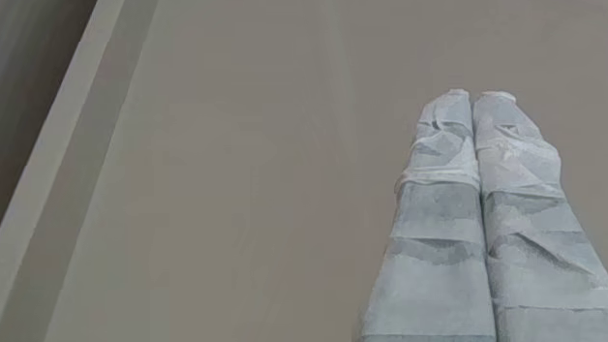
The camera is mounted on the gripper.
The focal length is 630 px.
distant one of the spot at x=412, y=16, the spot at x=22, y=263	The spot at x=412, y=16.
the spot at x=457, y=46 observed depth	32.4 cm.
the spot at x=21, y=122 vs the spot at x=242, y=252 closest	The spot at x=242, y=252.
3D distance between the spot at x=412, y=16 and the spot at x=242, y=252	16.2 cm.
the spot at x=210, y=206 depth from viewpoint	29.4 cm.
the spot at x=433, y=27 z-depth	33.5 cm.
